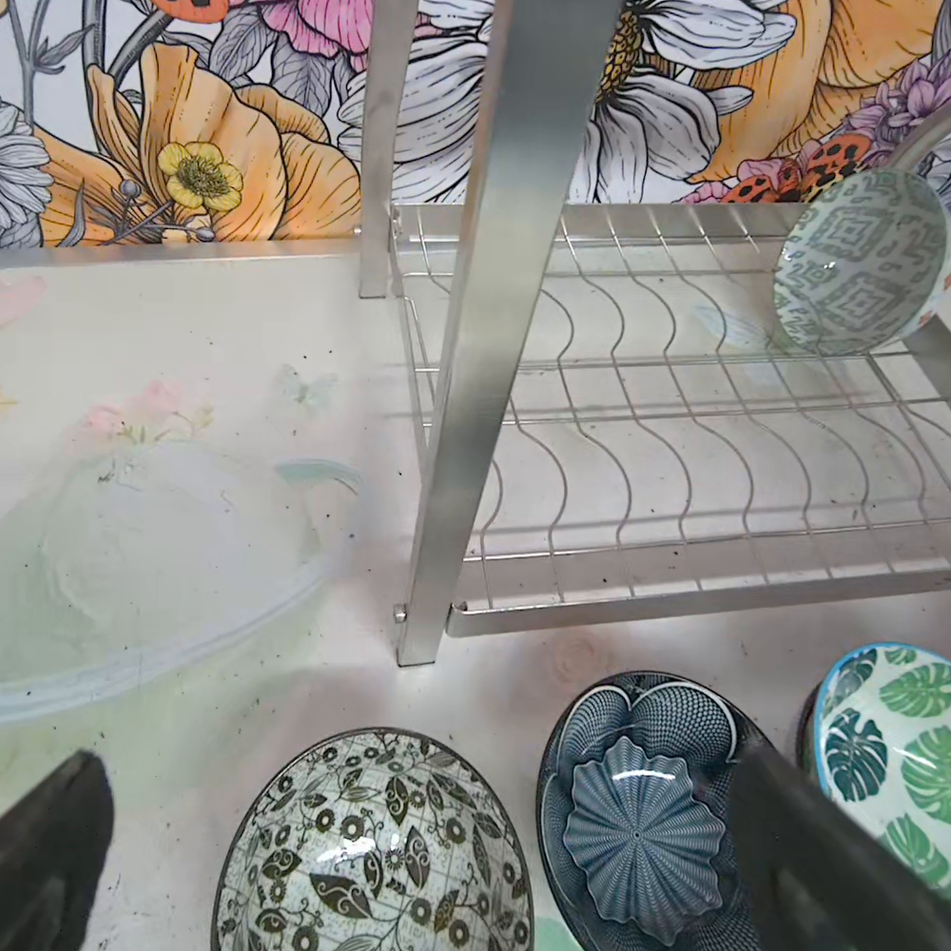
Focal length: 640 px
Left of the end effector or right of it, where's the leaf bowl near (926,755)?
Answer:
Right.
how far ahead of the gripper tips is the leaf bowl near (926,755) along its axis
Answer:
About 0.145 meters.
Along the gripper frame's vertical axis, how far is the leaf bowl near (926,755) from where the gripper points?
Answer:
0.182 meters down.
